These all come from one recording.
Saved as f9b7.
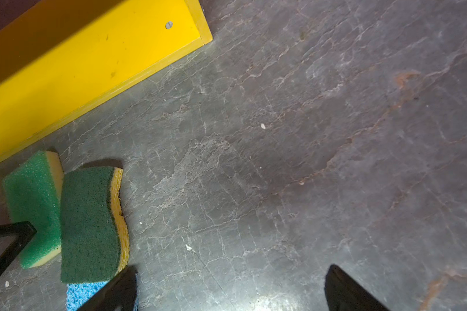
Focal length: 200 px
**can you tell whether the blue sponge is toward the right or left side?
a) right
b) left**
b)

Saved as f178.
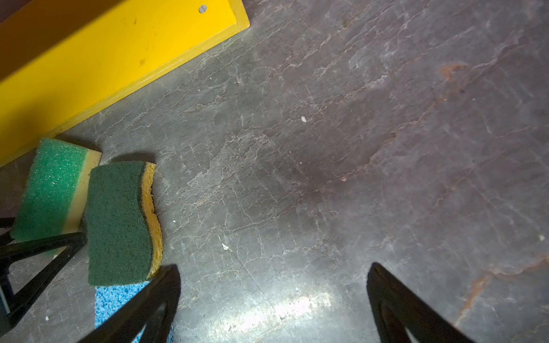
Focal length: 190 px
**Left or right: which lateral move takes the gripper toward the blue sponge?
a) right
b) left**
b)

